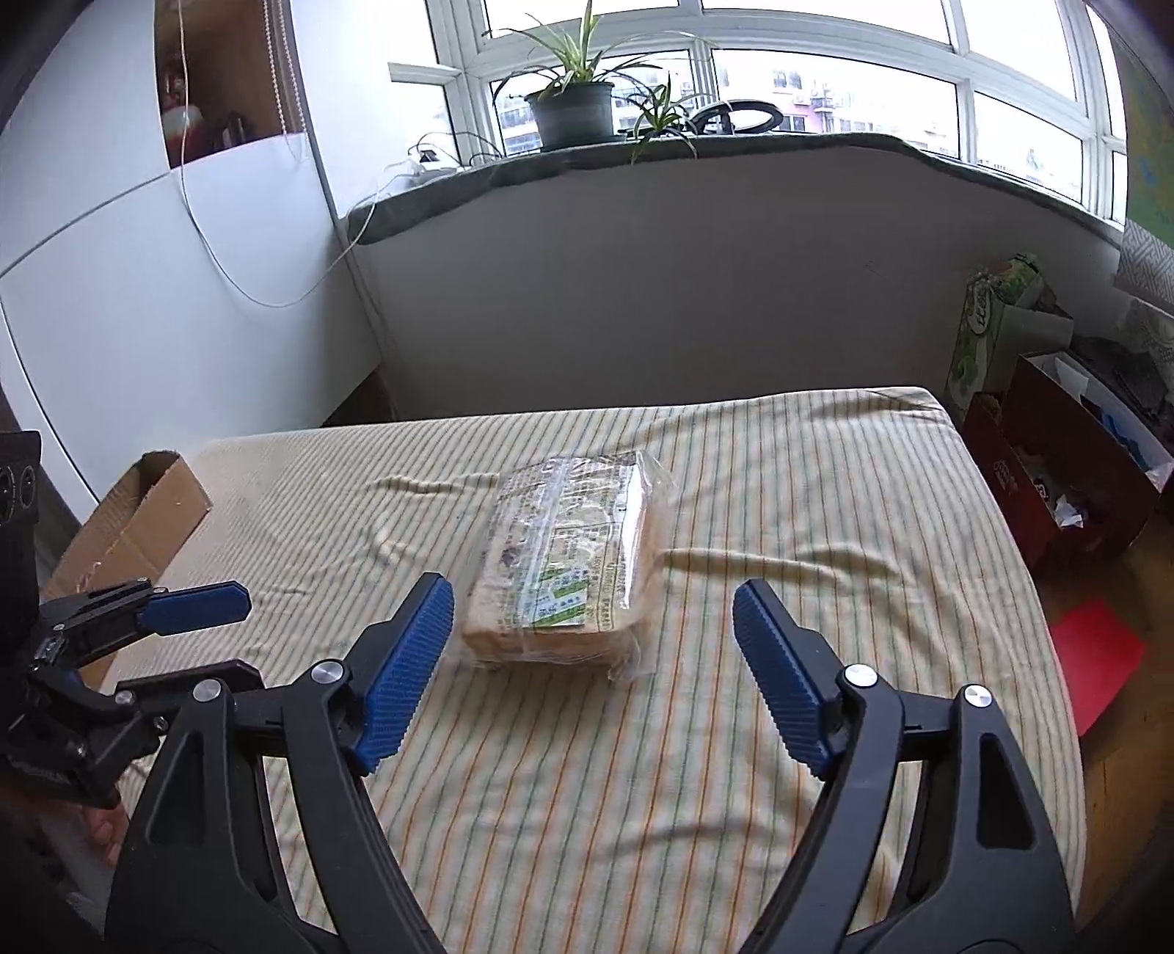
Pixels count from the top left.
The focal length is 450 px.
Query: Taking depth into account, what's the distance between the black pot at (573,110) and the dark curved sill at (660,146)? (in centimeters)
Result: 17.4
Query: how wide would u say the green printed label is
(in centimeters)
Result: 2.2
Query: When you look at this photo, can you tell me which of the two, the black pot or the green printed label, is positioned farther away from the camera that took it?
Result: black pot
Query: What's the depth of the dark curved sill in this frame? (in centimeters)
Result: 50.9
